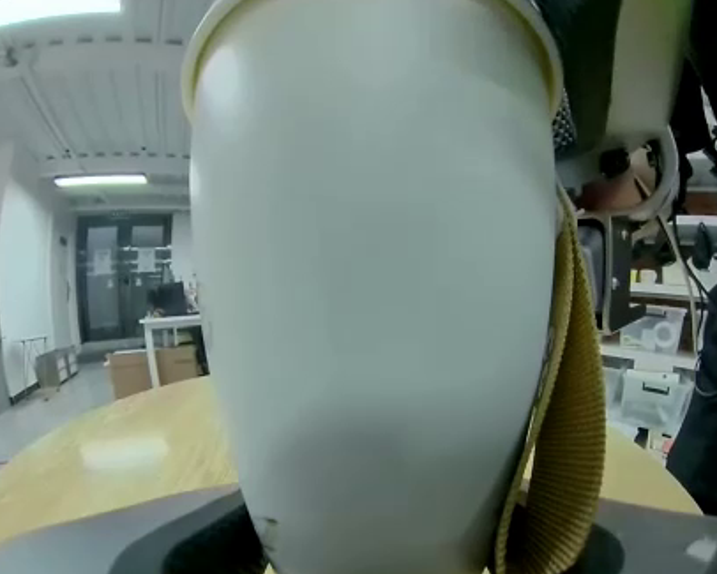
What's the depth to the spot at pixel x=368, y=341?
4.1 centimeters
Between the spot at pixel x=424, y=304 and the spot at pixel x=152, y=172, what's closest to the camera?
the spot at pixel x=424, y=304
How far from the spot at pixel x=368, y=341 is the spot at pixel x=161, y=202?
555.5 centimeters
Distance of the spot at pixel x=165, y=165 from the lens?
329.9 centimeters
